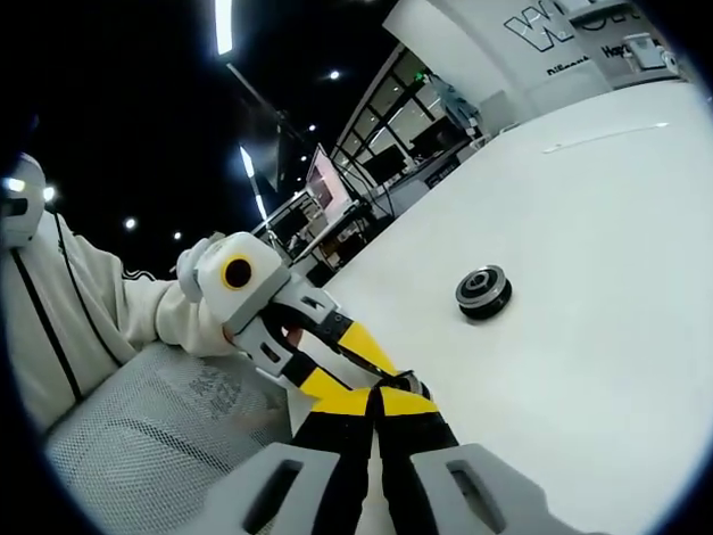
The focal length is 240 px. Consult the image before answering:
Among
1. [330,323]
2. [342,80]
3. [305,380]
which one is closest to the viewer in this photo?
[305,380]

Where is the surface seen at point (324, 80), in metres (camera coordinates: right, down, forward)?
(-0.517, -2.824, 2.803)

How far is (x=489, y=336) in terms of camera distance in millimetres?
135

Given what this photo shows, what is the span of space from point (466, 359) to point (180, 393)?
0.906 feet

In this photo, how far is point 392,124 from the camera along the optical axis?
3877mm

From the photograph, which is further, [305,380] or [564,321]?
[305,380]

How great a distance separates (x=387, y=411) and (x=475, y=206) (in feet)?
1.156

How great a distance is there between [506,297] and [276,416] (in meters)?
0.270

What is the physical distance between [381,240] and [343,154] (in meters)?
5.126

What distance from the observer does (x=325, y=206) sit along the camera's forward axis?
3.219 feet

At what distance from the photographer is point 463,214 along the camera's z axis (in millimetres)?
354

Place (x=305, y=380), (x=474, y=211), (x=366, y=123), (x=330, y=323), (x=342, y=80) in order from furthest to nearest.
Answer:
(x=366, y=123) > (x=342, y=80) > (x=474, y=211) > (x=330, y=323) > (x=305, y=380)

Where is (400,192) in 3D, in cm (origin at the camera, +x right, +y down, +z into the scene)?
(44.4, -75.8, 233.3)

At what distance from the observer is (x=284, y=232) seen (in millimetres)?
3820

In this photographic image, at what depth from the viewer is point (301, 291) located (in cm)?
19.8

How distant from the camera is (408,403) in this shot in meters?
0.086

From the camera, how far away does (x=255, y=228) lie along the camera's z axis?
547.4 cm

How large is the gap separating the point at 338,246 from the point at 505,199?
3803 millimetres

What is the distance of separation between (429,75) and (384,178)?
4.427 feet

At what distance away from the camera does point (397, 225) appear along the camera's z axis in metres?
0.628

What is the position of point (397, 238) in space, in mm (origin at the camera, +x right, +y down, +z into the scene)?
(90, -64, 521)

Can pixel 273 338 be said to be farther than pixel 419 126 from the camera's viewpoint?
No

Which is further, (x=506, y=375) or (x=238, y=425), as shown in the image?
(x=238, y=425)
